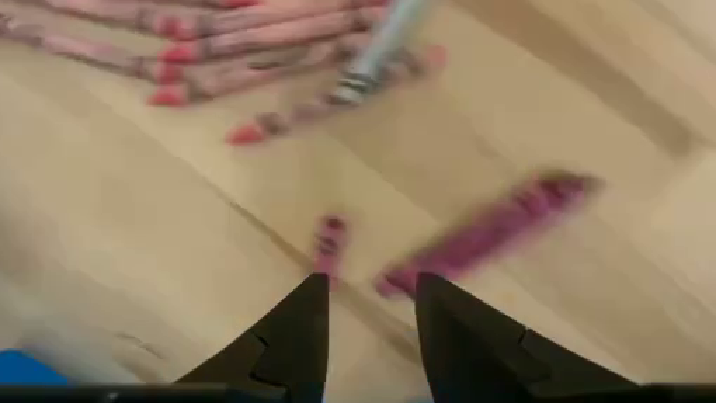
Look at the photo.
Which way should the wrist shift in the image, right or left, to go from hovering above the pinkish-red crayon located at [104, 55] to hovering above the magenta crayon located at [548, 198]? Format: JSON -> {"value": "right"}
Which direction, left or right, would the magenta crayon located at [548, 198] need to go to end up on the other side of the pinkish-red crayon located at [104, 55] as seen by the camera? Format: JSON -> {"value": "left"}
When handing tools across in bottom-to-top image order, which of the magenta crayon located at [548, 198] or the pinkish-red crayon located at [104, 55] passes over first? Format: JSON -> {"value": "the magenta crayon"}
